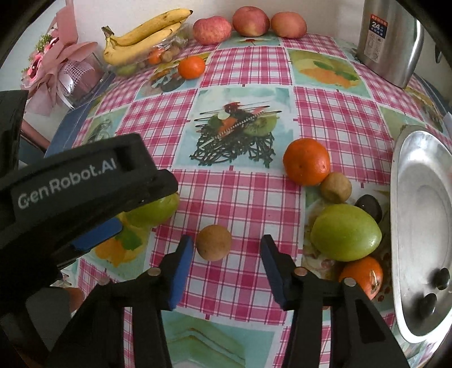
Q1. Facing the camera, which way do I nudge the small round brown fruit at x=214, y=242 so it gets nearer the large orange at x=306, y=161, my left or right?
A1. Left.

Q2. If only the left half of the picture were kept, would the large orange at x=306, y=161 be cropped out?
A2. Yes.

Q3. Once the picture is rotated 180 degrees, which would have the smaller top-origin y pixel value, the large orange at x=306, y=161 or the small round brown fruit at x=214, y=242?
A3. The small round brown fruit.

